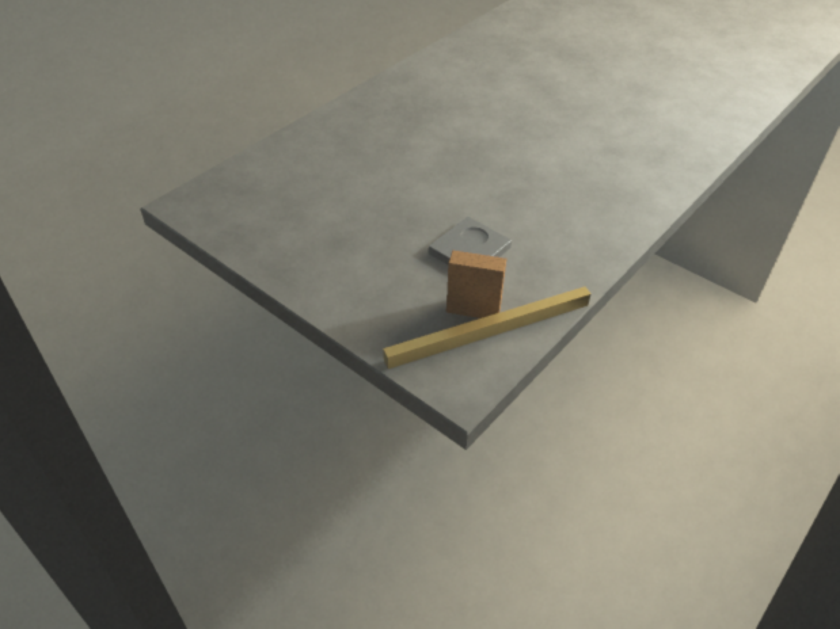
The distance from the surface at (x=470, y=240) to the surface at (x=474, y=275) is 5.1 inches.
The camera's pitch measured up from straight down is 44 degrees.
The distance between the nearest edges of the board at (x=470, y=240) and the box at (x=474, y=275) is 1.5 inches.
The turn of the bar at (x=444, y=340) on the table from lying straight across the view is 23 degrees.
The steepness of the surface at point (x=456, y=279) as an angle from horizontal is 90 degrees.
